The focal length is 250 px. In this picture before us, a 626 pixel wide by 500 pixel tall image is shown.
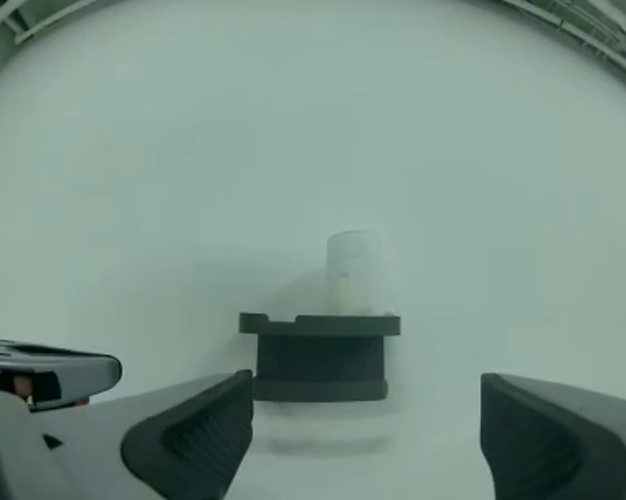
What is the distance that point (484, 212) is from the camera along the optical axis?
389 mm

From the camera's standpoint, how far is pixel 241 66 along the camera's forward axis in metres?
0.52

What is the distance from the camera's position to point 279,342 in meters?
0.33

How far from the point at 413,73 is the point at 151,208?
2.129ft

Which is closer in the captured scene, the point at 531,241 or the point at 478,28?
the point at 531,241

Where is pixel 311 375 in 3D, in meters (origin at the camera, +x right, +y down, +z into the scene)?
(-0.006, 0.168, 0.316)

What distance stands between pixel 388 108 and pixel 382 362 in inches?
19.08

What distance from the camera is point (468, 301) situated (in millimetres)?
342

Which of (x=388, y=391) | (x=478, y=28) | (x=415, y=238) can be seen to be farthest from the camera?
(x=478, y=28)

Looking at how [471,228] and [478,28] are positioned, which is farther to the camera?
[478,28]

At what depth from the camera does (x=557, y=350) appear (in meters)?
0.30

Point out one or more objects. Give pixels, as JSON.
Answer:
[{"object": "roll", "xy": [359, 273]}]

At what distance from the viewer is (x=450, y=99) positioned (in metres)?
0.48

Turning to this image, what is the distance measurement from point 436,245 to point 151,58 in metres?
0.89

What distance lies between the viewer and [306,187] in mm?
407

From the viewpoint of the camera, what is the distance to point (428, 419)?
0.961 feet

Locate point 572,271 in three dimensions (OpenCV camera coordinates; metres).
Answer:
(0.523, 0.047, 0.347)

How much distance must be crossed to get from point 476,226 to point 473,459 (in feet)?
1.28
